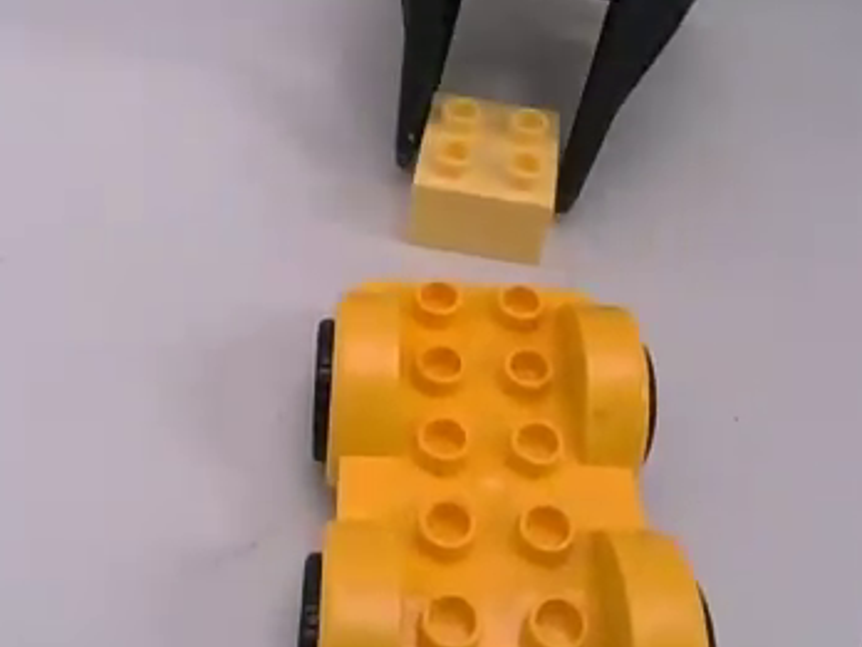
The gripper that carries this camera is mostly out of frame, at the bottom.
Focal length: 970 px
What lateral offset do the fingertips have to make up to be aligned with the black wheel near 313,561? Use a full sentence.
The lateral move that lines the hand up with the black wheel near 313,561 is 1.4 centimeters left.
